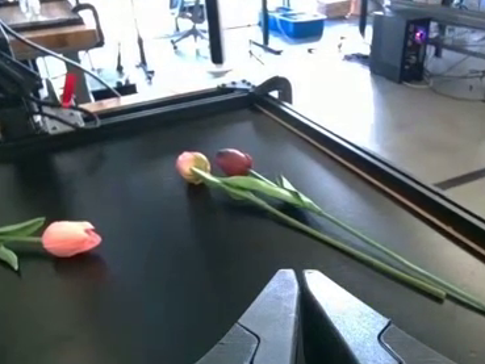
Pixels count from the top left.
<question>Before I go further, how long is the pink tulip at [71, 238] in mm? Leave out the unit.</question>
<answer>51</answer>
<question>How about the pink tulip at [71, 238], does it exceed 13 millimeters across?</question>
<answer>yes</answer>
